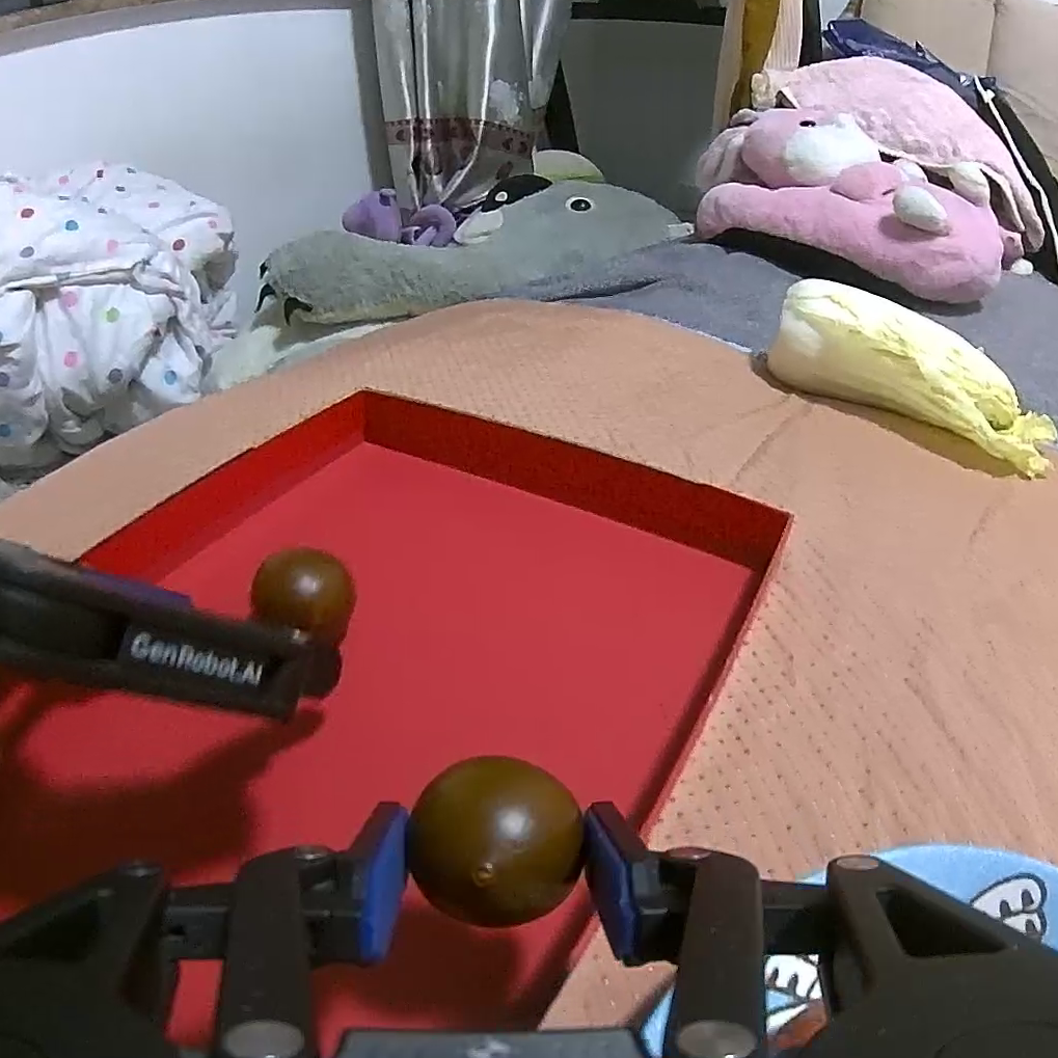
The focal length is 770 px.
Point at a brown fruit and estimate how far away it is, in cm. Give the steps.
Pixel: (496, 840)
Endpoints: (494, 756), (494, 928)
Span in pixels = 928 - 756 = 172 px
True span ≈ 3.1 cm
Depth = focal length · true span / span in pixels = 770 · 3.1 / 172 = 13.9 cm
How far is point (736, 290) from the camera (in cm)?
65.1
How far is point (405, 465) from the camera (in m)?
0.40
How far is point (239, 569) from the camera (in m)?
0.33
